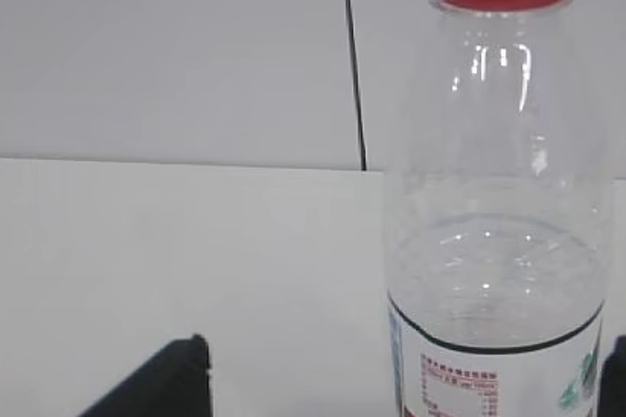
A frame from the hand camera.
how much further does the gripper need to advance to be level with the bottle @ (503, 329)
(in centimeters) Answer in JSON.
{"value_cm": 5.9}
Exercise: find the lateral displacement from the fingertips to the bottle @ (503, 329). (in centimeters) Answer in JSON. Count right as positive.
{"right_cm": 2.7}
